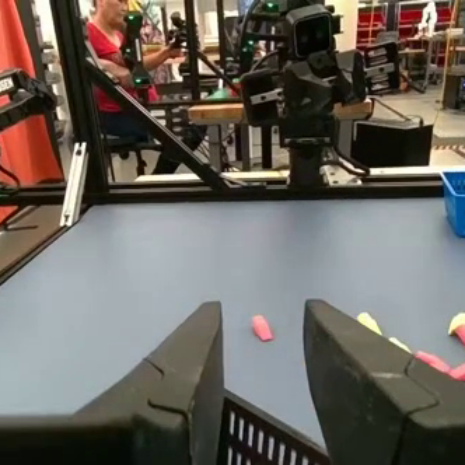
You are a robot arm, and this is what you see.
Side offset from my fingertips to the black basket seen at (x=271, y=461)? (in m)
Right by 0.017 m.
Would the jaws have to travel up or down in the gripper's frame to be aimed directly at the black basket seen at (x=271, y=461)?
Down.
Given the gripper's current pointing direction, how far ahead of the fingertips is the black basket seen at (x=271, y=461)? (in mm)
91 mm.
